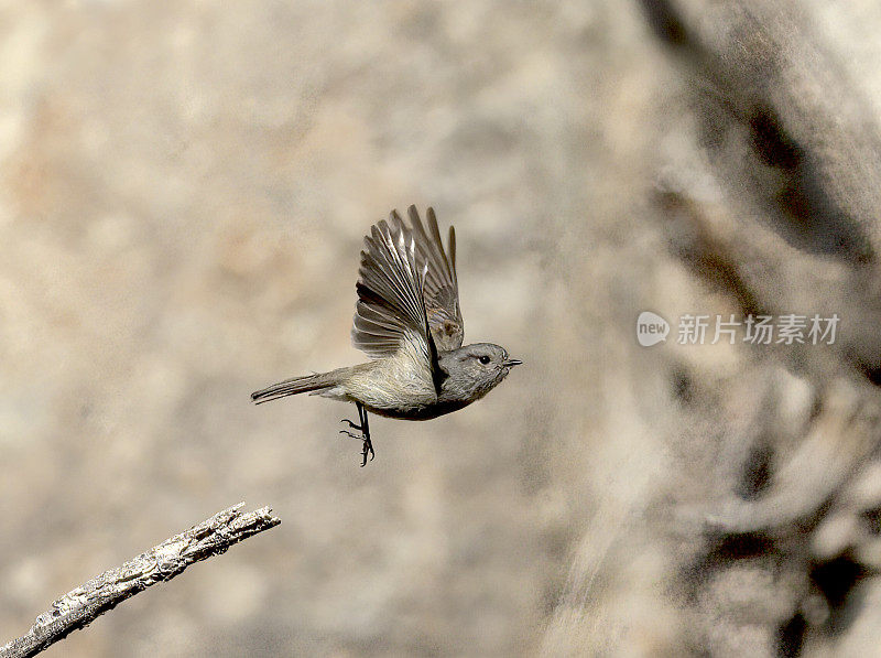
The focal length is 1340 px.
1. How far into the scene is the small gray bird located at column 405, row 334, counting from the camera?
60.5 centimetres.
